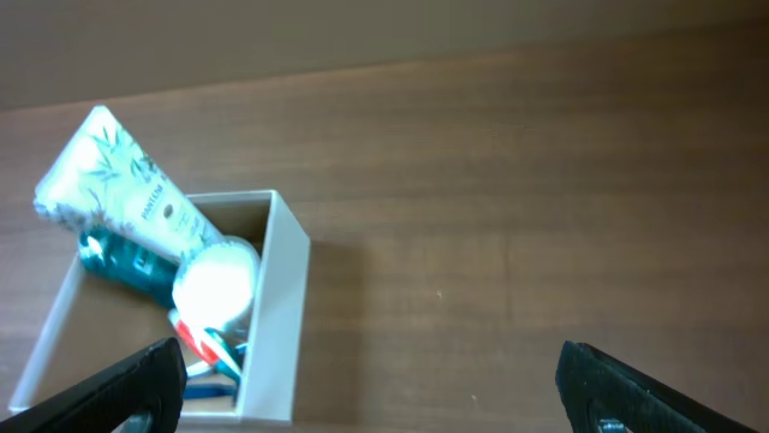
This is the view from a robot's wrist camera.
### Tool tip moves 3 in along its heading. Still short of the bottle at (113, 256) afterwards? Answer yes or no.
yes

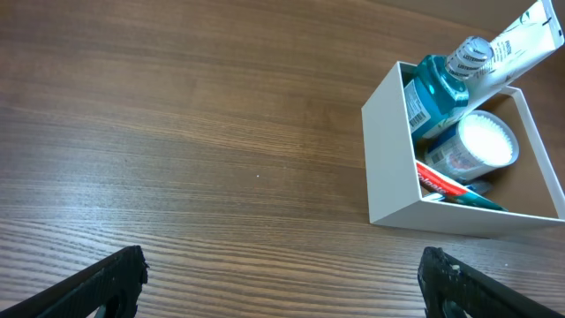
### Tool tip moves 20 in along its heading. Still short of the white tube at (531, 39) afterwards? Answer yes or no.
no

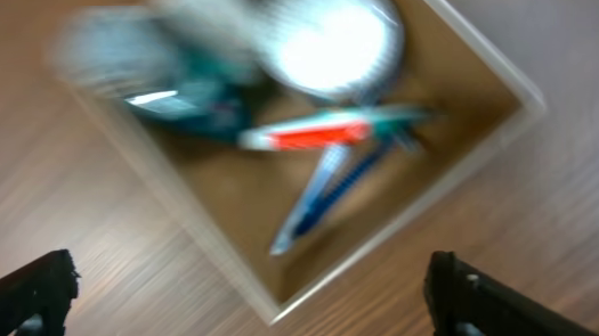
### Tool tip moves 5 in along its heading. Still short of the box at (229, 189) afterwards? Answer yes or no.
yes

